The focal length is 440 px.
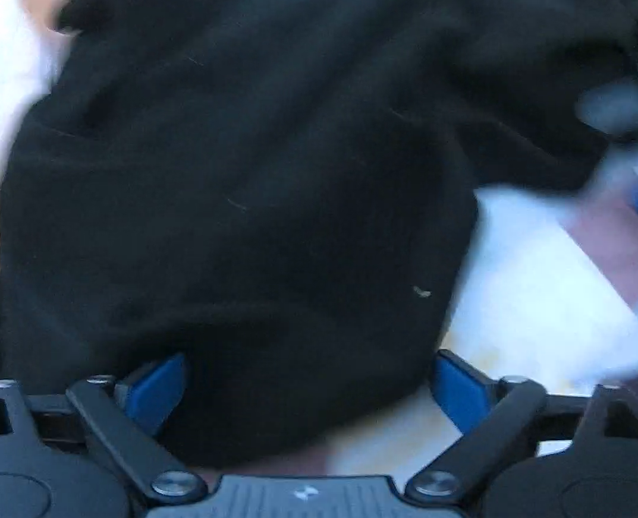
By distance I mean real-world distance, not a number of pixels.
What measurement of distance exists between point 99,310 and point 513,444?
0.156 meters

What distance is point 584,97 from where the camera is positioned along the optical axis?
0.659ft

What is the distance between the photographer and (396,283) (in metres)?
0.178

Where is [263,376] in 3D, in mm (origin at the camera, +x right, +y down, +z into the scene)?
(-20, 43, 158)

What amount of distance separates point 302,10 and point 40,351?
0.234 meters

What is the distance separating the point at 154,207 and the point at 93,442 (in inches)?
5.21

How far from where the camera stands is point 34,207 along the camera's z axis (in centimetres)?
19.2

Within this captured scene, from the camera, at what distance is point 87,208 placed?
19.3cm

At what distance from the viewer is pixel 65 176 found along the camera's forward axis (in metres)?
0.199

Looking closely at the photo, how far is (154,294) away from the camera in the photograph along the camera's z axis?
0.170 meters

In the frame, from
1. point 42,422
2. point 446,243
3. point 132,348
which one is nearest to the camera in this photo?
point 42,422

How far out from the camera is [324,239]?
179 mm

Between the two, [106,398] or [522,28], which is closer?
[106,398]

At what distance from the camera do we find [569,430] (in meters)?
0.088

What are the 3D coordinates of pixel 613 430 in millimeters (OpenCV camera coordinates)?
(64, 37, 77)

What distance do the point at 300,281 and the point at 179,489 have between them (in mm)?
117

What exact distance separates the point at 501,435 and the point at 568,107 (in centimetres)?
19.3

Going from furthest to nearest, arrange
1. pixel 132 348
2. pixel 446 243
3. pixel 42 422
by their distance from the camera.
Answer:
1. pixel 446 243
2. pixel 132 348
3. pixel 42 422

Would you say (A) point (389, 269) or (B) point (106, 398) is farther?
(A) point (389, 269)

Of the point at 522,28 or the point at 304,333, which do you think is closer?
the point at 304,333

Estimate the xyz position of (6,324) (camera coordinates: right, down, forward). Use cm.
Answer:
(-13.9, 2.8, 16.3)

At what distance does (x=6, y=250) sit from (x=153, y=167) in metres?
0.087

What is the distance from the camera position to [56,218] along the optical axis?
190mm
